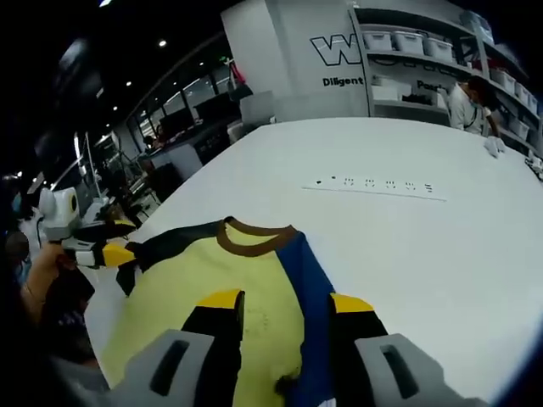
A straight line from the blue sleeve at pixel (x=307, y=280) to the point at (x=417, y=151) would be 46.0cm long.
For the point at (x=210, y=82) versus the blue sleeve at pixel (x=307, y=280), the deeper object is the point at (x=210, y=82).
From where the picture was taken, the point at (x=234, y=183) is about 44.2cm away.
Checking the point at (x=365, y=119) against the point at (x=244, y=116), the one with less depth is the point at (x=365, y=119).
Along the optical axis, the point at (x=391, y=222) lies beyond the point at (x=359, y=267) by 3.5cm.
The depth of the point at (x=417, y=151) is 36.7cm.
